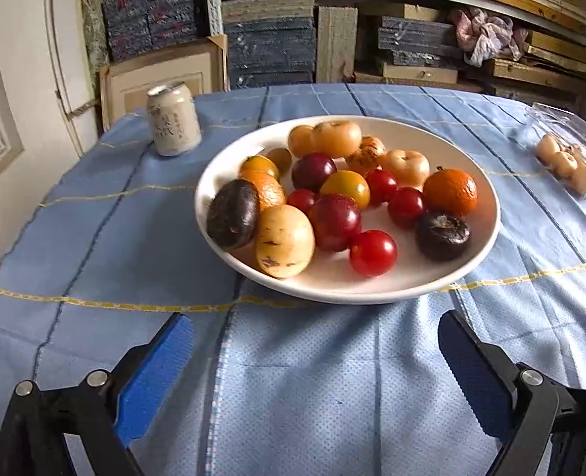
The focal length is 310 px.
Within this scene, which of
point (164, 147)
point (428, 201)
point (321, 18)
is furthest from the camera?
point (321, 18)

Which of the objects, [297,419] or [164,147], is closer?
[297,419]

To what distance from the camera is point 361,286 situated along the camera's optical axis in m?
0.19

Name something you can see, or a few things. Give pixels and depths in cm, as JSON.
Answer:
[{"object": "orange", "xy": [450, 192], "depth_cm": 20.7}, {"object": "white plate", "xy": [479, 247], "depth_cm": 17.9}, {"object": "red tomato", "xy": [373, 253], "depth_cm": 18.4}, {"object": "pale yellow fruit", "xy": [285, 241], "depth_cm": 17.6}, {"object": "pale can", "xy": [173, 126], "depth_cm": 34.5}]

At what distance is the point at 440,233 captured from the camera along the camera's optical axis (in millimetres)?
191

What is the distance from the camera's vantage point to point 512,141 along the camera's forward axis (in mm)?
369

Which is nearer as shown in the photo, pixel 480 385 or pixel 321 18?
pixel 480 385

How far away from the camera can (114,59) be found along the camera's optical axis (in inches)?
45.77

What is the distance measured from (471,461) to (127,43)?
1.74 m

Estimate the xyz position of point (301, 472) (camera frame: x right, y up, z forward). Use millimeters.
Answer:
(2, -118, 120)

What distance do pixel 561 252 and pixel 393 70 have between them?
117.7 centimetres

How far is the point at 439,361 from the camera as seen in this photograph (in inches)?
6.16

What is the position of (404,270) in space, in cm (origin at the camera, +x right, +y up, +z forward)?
(7.7, -2.3, 20.0)

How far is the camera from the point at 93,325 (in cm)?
19.1

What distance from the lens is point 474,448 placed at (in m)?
0.11

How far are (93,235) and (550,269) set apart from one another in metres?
0.44

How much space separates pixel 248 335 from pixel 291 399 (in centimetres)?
4.9

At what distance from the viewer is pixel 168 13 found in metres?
1.03
